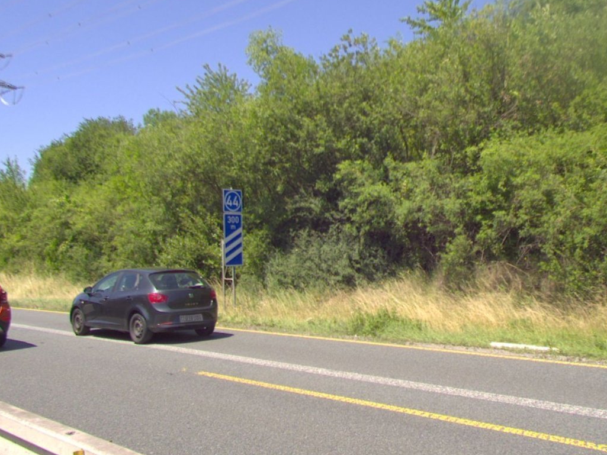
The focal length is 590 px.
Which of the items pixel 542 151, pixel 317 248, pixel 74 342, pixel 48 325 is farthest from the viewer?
pixel 317 248

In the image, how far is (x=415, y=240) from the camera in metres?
16.1

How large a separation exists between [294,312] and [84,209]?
17.4 m

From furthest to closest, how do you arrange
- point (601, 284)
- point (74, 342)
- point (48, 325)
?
1. point (74, 342)
2. point (601, 284)
3. point (48, 325)

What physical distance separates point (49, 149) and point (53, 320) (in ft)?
126

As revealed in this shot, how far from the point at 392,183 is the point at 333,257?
2868 millimetres

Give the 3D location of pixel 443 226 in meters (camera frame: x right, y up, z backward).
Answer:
(3.53, 0.02, -14.65)

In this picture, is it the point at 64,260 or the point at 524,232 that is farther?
the point at 64,260

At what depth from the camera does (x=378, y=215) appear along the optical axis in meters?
15.6

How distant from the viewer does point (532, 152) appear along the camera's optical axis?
43.0 feet

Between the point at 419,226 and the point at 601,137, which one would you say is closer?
the point at 601,137

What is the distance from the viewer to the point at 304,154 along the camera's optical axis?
18.7 meters

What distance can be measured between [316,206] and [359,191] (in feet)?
4.92

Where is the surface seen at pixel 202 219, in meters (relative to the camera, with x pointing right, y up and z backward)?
(-3.52, 0.26, -21.24)

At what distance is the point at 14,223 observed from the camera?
125 ft

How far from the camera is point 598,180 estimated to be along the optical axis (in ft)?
36.3

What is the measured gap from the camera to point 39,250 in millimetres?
34612

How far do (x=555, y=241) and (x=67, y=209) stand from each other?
24726 mm

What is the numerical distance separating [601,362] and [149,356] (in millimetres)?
7267

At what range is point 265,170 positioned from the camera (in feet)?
59.7

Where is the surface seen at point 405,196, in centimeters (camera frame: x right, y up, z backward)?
(269, 77, -1540)

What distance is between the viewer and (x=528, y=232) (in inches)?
536

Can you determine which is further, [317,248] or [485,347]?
[317,248]
